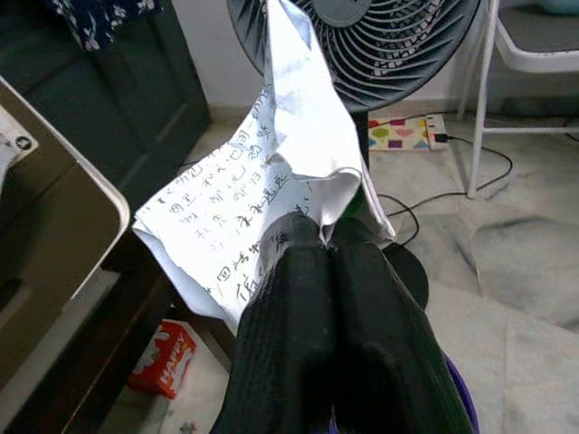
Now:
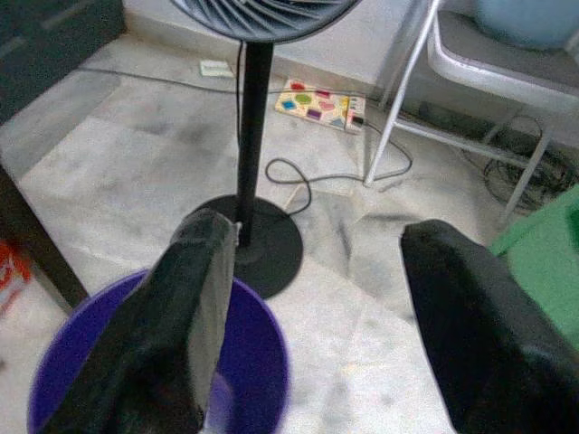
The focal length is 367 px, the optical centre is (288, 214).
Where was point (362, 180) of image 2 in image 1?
[464, 193]
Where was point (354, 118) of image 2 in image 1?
[436, 136]
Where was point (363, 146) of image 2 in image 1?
[454, 160]
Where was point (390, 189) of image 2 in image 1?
[497, 194]
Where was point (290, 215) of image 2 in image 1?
[404, 245]
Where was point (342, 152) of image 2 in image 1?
[434, 171]
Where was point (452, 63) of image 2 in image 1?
[534, 57]
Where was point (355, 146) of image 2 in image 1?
[446, 161]
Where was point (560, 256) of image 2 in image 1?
out of view
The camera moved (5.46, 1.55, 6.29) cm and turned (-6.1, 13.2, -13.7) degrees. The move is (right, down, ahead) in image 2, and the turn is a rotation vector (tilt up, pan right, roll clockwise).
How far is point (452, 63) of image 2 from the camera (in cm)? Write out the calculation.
In image 1: (534, 57)
Lens distortion: small
With the camera's turn undone = (534, 57) rotated by (6.1, -13.2, 13.7) degrees = (464, 81)
Shift in y = 81 - 63 = 18 px
Pixels from centre = 81 - 214 = -133 px
Depth = (focal length * move down - pixels from centre * move ahead) / shift = (367 * 1.55 - (-133) * 6.29) / 18 = (568.85 - (-836.57)) / 18 = 1405.42 / 18 = 78.1 cm
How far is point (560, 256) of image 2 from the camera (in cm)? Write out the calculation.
In image 1: out of view, so can't triangulate
Depth by eye ≈ 73.4 cm
